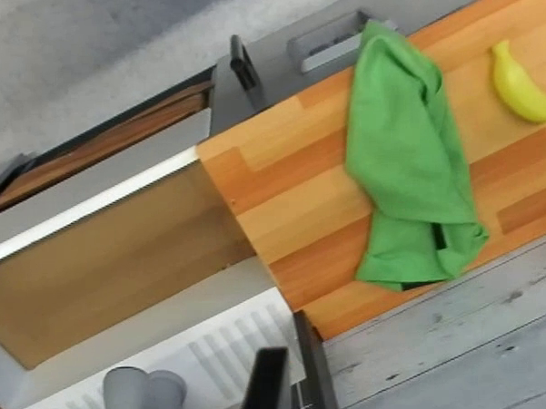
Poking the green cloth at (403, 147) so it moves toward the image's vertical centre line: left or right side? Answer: right
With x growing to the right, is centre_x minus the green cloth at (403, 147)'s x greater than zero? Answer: no
